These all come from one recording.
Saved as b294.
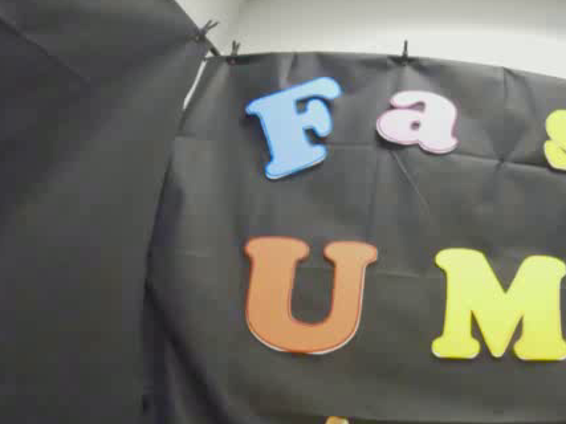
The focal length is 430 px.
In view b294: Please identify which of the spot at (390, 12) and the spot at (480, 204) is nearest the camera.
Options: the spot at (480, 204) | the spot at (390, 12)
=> the spot at (480, 204)
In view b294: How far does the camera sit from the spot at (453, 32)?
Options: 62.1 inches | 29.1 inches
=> 62.1 inches
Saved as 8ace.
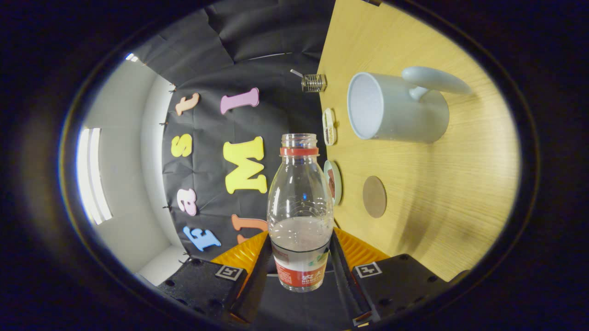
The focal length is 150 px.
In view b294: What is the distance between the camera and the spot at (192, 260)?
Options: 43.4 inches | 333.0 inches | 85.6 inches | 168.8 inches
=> 43.4 inches
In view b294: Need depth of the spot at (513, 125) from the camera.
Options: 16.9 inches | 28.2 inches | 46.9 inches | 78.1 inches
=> 46.9 inches
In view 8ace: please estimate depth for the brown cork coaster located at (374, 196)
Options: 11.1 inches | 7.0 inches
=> 11.1 inches
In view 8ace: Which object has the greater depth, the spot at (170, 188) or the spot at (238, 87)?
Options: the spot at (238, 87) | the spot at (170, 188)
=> the spot at (170, 188)
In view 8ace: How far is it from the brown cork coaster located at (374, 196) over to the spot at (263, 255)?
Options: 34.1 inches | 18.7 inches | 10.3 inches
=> 10.3 inches
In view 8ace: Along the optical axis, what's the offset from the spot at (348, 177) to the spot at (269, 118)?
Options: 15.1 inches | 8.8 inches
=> 15.1 inches
